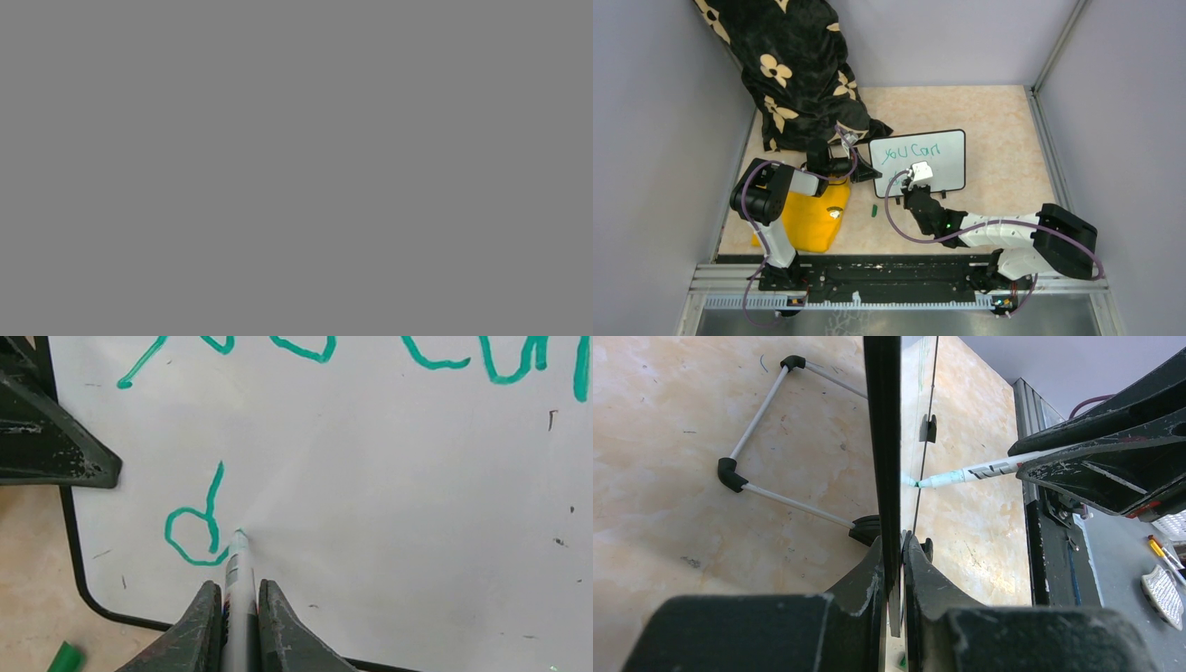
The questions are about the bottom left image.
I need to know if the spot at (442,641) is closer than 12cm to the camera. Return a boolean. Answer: false
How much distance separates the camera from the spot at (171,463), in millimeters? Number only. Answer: 203
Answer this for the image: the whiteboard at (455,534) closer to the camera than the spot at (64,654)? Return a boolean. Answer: true
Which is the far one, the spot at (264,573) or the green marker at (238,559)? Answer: spot at (264,573)
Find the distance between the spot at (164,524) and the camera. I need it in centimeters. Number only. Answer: 21.7
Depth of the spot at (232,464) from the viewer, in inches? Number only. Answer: 7.8
